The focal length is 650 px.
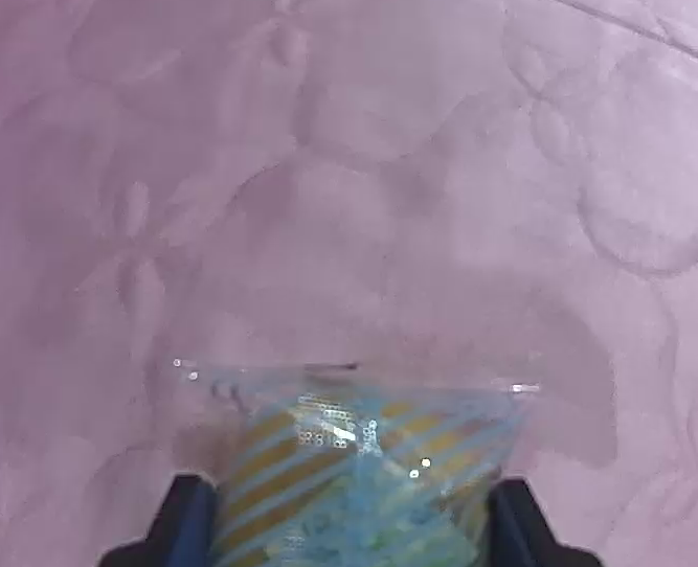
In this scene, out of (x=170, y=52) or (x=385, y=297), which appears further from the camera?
(x=170, y=52)

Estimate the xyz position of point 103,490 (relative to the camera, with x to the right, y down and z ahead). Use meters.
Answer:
(-0.055, 0.045, 0.130)

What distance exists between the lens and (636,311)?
139 millimetres

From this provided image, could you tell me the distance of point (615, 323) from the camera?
5.44 inches

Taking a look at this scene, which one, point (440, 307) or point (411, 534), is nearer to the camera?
point (411, 534)

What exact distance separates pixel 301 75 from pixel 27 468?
0.384 feet

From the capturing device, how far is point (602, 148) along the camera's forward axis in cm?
15.1

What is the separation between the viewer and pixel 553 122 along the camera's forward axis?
0.501ft

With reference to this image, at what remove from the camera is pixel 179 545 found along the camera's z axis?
0.09m

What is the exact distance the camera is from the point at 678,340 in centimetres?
13.7

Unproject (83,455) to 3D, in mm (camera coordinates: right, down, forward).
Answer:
(-60, 38, 132)

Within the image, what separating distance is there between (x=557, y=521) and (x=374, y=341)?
2.22 inches

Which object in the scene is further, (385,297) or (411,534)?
(385,297)

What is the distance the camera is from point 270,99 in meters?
0.16

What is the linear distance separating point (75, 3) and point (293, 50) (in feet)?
0.24

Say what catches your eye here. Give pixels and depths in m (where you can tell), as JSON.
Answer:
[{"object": "blue-striped clear packet", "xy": [352, 538]}, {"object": "pink bed cover", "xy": [346, 87], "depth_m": 0.157}]

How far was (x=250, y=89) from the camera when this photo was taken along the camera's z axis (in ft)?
0.52

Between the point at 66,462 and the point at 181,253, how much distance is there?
2.18 inches
